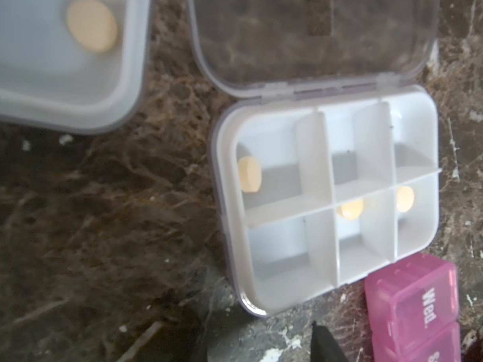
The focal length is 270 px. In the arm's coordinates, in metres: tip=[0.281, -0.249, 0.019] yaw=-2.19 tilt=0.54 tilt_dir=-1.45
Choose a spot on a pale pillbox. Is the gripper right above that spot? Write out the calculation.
Pale pillbox: at (5, 36)
Spot straight below the gripper: (246, 325)
Gap right in the picture ≈ -0.063 m
Gap up in the picture ≈ 0.089 m
Picture right, in the arm's axes = (cos(yaw), sin(yaw)) = (cos(-2.19), sin(-2.19)) = (-0.580, -0.814)
Picture up, in the arm's axes = (-sin(yaw), cos(yaw)) = (0.814, -0.580)
Move = gap right × picture right + gap up × picture up = -0.063 × (-0.580, -0.814) + 0.089 × (0.814, -0.580) = (0.109, 0.000) m
Goal = tip + move = (0.281, -0.249) + (0.109, 0.000) = (0.390, -0.249) m
Length of the move = √(0.109² + 0.000²) = 0.109 m
Lined up (within 0.02 m)? 0.109 ≥ 0.02, so no
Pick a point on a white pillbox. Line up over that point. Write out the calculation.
White pillbox: at (327, 201)
Spot straight below the gripper: (246, 325)
Gap right in the picture ≈ 0.021 m
Gap up in the picture ≈ 0.048 m
Picture right, in the arm's axes = (cos(yaw), sin(yaw)) = (cos(-2.19), sin(-2.19)) = (-0.580, -0.814)
Picture up, in the arm's axes = (-sin(yaw), cos(yaw)) = (0.814, -0.580)
Move = gap right × picture right + gap up × picture up = 0.021 × (-0.580, -0.814) + 0.048 × (0.814, -0.580) = (0.027, -0.045) m
Goal = tip + move = (0.281, -0.249) + (0.027, -0.045) = (0.308, -0.294) m
Length of the move = √(0.027² + (-0.045)²) = 0.052 m
Lined up before the move (within 0.02 m)? 0.052 ≥ 0.02, so no
